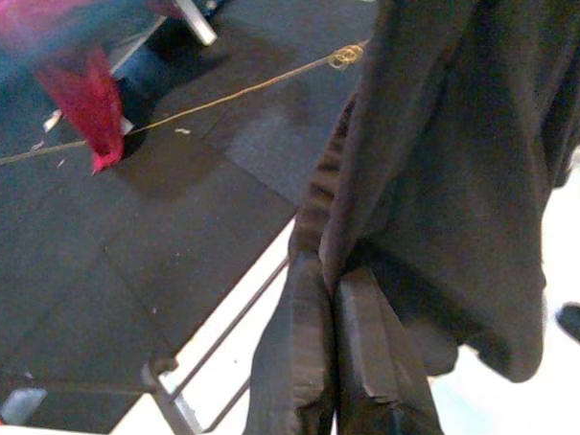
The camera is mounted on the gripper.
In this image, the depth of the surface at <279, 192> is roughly 99.6 centimetres.
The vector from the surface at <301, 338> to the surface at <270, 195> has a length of 93.7 centimetres.
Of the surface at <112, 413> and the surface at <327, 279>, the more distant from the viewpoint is the surface at <112, 413>.
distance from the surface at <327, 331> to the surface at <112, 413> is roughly 103.7 centimetres
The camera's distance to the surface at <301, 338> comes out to 6.9 centimetres.
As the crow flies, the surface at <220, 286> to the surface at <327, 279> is 89.6 centimetres.
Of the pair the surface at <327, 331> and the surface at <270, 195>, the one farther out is the surface at <270, 195>.
